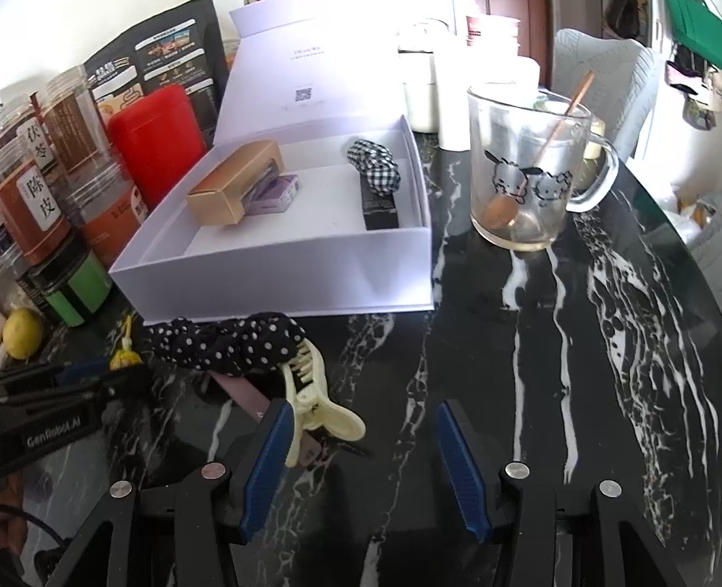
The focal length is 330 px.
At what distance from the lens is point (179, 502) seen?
0.194 feet

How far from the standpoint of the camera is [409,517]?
118 mm

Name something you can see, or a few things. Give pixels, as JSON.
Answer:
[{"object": "glass mug", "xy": [523, 177]}]

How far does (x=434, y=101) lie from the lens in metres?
0.359

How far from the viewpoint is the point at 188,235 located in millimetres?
288

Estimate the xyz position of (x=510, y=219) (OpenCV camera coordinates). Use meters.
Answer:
(0.100, -0.051, 0.204)

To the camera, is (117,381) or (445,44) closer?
(117,381)

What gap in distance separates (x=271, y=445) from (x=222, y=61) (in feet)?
1.524

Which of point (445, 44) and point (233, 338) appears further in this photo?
point (445, 44)

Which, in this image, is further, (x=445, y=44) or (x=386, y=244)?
(x=445, y=44)

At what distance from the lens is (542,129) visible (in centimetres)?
14.8

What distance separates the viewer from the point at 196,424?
16.3 cm

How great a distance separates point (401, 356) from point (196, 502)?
0.440ft

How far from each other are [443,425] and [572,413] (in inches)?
3.45

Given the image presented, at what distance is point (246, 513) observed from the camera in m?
0.063

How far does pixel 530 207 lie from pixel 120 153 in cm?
37.4

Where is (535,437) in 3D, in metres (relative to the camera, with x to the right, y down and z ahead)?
(0.084, 0.068, 0.133)

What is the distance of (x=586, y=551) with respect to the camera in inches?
1.78
